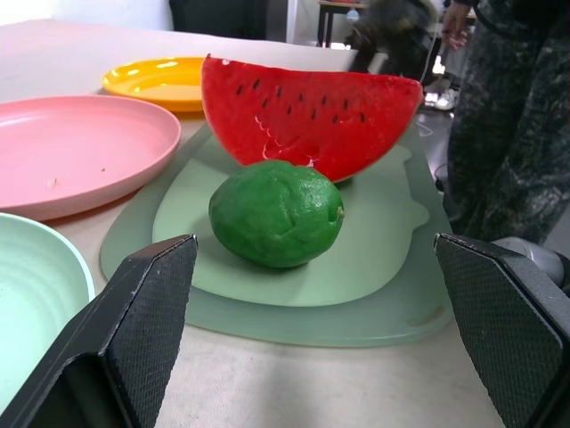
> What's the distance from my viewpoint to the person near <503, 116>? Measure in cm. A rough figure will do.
That's 86 cm.
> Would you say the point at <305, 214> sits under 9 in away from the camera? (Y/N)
Y.
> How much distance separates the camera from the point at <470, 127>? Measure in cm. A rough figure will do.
The point at <470, 127> sits about 89 cm away.
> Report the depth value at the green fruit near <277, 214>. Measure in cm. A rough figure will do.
I'd estimate 16 cm.
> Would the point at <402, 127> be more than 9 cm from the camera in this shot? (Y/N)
Y.
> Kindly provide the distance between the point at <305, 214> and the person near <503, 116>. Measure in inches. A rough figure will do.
Somewhere around 36 in.
